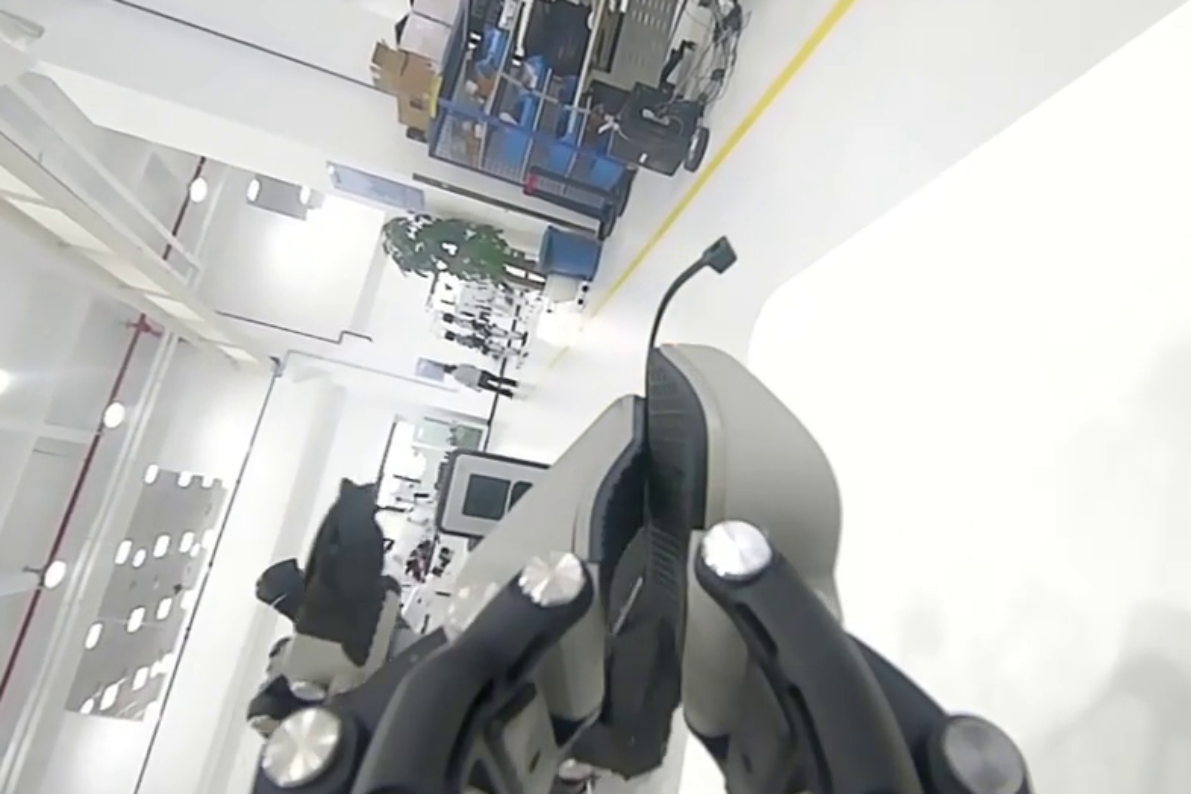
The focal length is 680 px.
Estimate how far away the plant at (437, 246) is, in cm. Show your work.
Physical size ≈ 129.7 cm
Edges: (382, 242), (525, 254)
Size in the image = √((525 - 382)² + (254 - 242)²) = 144 px
Distance = focal length × physical size / size in the image = 680 × 129.7 / 144 = 612.5 cm
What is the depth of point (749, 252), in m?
2.686
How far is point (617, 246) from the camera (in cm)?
535.0
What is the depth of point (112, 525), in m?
6.164
